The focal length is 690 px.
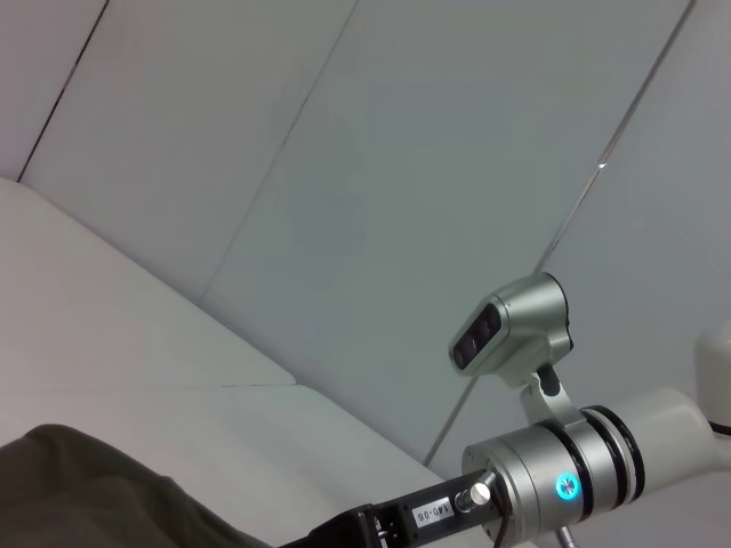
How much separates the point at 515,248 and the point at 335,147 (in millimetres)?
278

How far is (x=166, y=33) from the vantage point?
40.88 inches

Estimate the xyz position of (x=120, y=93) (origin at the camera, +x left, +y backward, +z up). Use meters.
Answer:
(0.357, -1.057, 0.280)

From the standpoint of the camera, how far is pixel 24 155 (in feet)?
3.569

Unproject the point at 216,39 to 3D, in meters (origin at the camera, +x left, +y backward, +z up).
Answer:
(0.204, -1.009, 0.345)

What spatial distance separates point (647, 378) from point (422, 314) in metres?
0.262

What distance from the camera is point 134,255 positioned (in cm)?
102.1

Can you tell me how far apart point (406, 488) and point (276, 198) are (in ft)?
1.421

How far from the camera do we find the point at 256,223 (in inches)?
37.76

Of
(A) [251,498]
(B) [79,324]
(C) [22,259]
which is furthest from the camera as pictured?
(C) [22,259]

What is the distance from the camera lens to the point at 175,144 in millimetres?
1018

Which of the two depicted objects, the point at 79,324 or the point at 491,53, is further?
the point at 491,53

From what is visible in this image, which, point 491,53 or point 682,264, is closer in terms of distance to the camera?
point 682,264

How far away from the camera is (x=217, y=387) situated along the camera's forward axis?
0.701m

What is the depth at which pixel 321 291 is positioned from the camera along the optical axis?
2.992ft

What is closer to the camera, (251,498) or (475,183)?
(251,498)

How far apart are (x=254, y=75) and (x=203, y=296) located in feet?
1.044

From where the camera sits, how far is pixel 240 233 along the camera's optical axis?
0.966 metres

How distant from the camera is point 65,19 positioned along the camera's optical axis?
1034 millimetres

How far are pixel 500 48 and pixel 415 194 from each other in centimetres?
20.4

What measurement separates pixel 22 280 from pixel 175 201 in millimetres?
342

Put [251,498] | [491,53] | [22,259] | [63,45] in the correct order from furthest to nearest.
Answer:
1. [63,45]
2. [491,53]
3. [22,259]
4. [251,498]

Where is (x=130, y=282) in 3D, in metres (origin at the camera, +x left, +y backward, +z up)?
(0.292, -0.900, -0.005)
